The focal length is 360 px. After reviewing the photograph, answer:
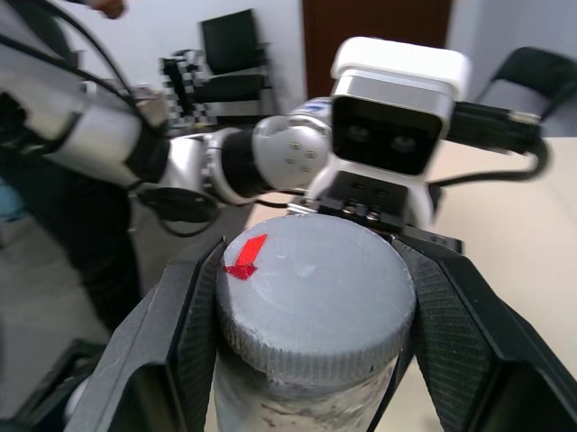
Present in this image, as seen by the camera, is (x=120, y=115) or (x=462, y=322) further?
(x=120, y=115)

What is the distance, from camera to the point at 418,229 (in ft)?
0.490

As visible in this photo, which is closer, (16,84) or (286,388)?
(286,388)

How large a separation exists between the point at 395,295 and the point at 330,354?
0.070 feet

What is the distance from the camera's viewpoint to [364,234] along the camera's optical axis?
95mm

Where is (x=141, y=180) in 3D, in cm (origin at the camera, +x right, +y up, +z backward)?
(-11.8, 2.8, -29.6)

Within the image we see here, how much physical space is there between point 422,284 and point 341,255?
2.0 cm

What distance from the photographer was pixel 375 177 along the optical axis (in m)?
0.163

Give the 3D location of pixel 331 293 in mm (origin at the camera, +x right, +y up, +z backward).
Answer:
(11, -18, -79)

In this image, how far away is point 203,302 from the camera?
0.234 ft

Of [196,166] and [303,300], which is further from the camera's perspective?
[196,166]

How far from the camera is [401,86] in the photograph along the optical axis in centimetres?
12.5

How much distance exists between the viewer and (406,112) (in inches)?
4.90

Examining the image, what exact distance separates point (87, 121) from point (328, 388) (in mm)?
260

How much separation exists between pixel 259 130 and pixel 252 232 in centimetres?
19.0

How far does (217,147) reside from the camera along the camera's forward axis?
291 millimetres

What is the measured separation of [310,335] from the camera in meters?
0.071

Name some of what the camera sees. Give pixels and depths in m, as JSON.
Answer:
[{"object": "lid", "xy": [315, 301], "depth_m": 0.077}]
